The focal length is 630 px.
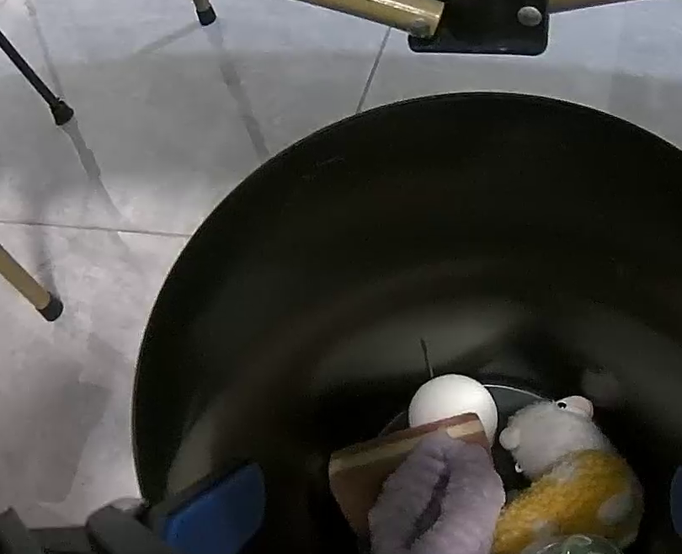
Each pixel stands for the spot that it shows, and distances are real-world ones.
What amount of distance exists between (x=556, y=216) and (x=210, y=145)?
0.458m

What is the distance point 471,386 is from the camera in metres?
0.411

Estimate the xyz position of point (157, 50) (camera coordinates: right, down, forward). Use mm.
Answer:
(-249, -291, 758)

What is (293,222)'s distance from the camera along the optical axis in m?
0.248

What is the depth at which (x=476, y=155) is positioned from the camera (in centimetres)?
24.6

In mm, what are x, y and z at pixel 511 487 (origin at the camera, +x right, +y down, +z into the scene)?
(104, 132, 365)

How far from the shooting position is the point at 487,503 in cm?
30.4

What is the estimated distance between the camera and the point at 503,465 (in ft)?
1.231

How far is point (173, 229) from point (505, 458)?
378 millimetres

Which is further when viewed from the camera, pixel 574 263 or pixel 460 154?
pixel 574 263

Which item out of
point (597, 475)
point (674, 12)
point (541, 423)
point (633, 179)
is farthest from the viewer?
point (674, 12)

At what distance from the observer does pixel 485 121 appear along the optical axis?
0.764ft

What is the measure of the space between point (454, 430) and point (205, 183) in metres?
0.370

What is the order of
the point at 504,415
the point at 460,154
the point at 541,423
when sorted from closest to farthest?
the point at 460,154 < the point at 541,423 < the point at 504,415

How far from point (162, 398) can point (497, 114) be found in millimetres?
159

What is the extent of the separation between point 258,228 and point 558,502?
0.722 ft

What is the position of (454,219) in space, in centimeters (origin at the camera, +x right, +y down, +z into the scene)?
(5.1, -2.6, 28.0)

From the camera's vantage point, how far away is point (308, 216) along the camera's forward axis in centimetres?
25.3

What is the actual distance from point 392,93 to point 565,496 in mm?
445

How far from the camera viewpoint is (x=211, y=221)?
218 mm

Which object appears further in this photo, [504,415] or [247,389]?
[504,415]

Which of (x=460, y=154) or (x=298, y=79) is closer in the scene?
(x=460, y=154)

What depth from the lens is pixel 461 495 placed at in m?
0.304
